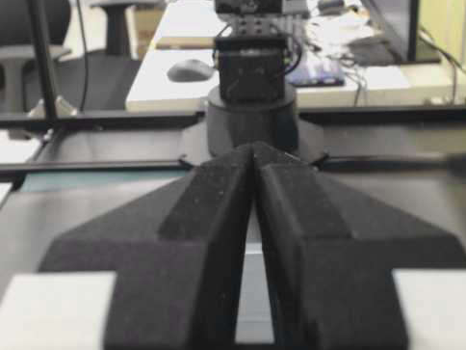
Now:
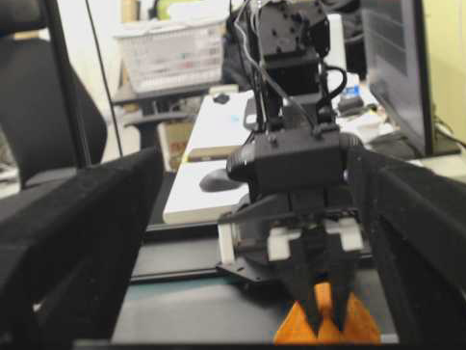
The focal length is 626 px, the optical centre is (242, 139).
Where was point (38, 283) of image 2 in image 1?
on the gripper
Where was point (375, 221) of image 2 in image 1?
on the gripper
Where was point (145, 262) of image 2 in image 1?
[103, 150]
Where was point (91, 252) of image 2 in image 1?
on the gripper
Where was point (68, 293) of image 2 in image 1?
on the gripper
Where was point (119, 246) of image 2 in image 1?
on the gripper
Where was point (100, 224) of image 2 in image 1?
on the gripper
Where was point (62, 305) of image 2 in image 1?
on the gripper
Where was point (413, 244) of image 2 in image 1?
on the gripper
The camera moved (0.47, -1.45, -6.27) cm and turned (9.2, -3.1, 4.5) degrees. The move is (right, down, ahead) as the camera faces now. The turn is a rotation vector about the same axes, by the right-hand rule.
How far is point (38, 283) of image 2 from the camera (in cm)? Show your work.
Same point in image 1: it moves with the camera, so can't triangulate
Depth by eye ≈ 8.7 cm
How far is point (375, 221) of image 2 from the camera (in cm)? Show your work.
Same point in image 1: it moves with the camera, so can't triangulate
Depth by eye ≈ 13.6 cm
